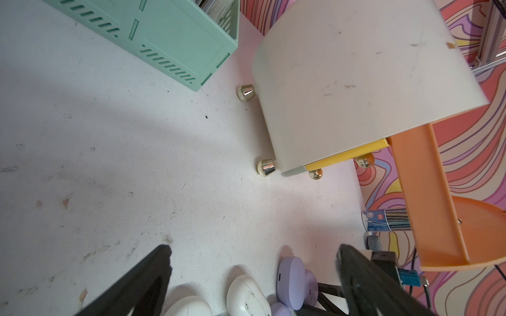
Q: What's the remaining forward stroke to the mint-green file holder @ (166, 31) in millimetres?
A: ~142 mm
Q: In the left-right direction, how far is the mint-green file holder from the fingers in millimetres?
A: Left by 85 mm
Q: Give the up/down error between the gripper's forward axis and the mint-green file holder, measured in the wrist camera view. In millimetres, please.
A: Up by 111 mm
